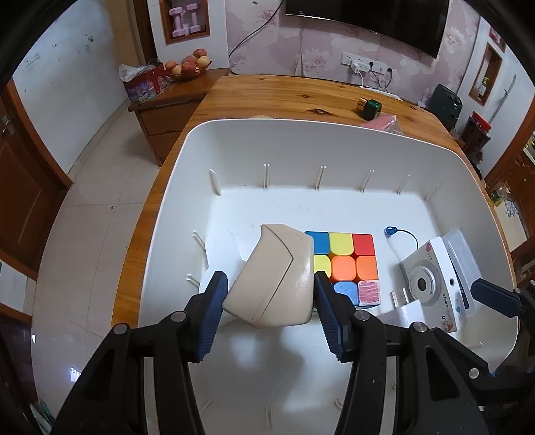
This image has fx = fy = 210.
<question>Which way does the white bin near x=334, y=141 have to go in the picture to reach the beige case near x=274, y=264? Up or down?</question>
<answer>down</answer>
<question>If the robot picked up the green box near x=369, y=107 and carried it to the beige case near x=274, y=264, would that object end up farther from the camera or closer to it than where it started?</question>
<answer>closer</answer>
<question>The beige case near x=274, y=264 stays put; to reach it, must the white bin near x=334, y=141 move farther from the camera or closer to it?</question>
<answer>closer</answer>
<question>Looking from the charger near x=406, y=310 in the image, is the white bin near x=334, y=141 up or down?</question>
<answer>up</answer>
